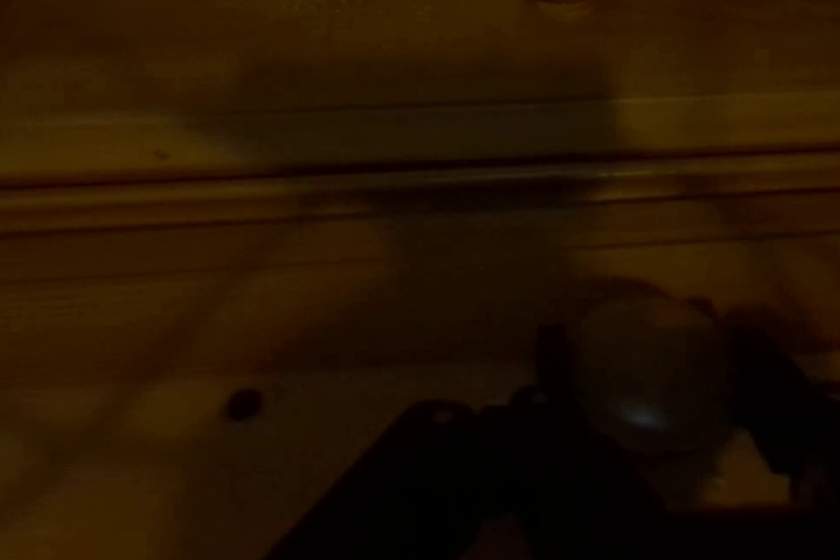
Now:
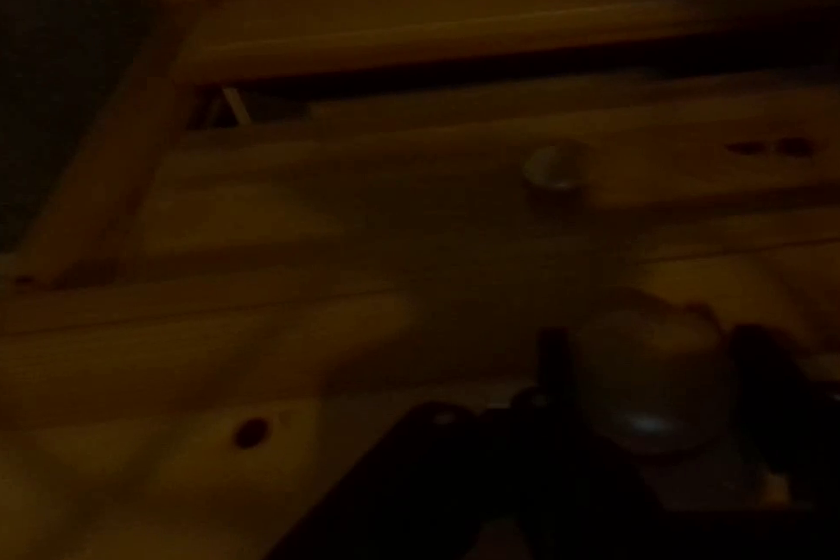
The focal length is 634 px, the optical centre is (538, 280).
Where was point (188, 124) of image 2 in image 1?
out of view
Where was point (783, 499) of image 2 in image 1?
on the gripper
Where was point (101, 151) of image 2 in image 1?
out of view
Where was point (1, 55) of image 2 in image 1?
out of view
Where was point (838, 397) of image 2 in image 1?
on the gripper
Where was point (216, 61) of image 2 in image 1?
out of view
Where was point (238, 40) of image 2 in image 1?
out of view
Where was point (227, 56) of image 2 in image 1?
out of view
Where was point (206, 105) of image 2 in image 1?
out of view
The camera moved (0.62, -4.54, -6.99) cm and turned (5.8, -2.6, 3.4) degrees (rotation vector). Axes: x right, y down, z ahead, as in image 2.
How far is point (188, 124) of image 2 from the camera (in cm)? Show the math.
Same point in image 1: out of view, so can't triangulate
Depth: about 46.3 cm
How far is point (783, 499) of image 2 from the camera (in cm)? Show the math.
Same point in image 1: it moves with the camera, so can't triangulate
Depth: about 14.8 cm
